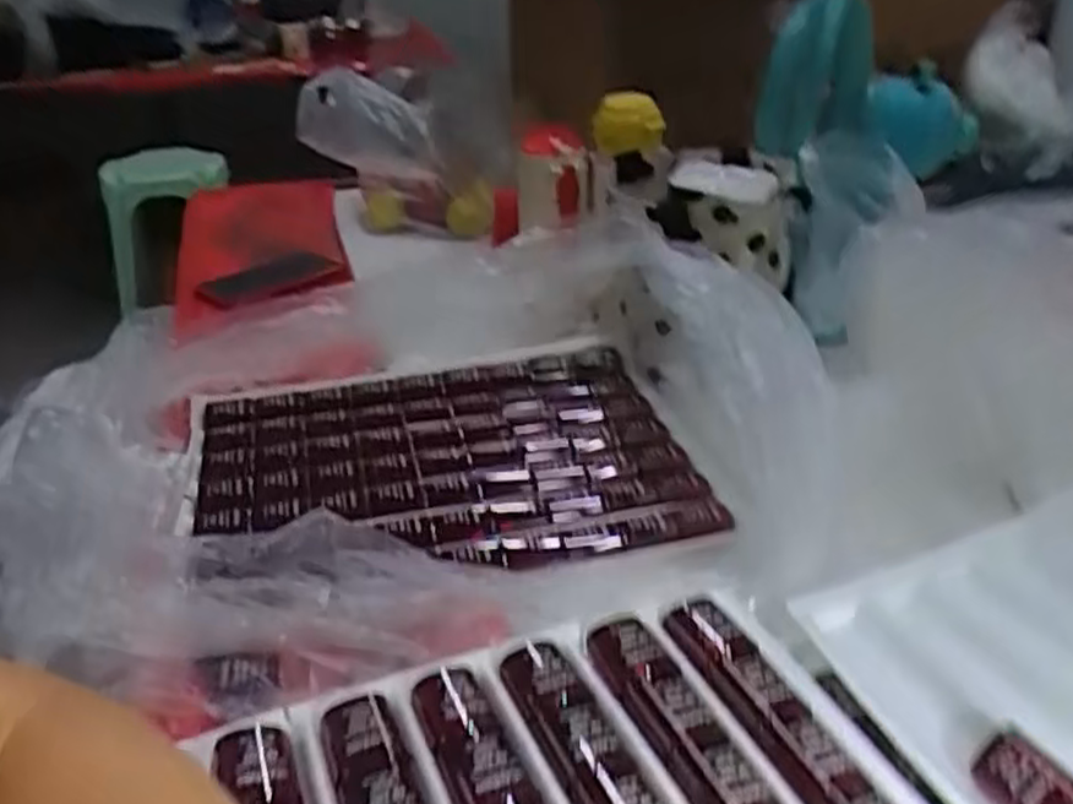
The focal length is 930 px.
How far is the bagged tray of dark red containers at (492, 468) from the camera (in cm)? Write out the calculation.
Edge pixels: (187, 529), (689, 458)
True size: about 39.8 cm
Apparent size = sqrt((689 - 187)^2 + (529 - 458)^2) = 507 px
Distance = focal length * true size / apparent size = 930 * 39.8 / 507 = 73.0 cm
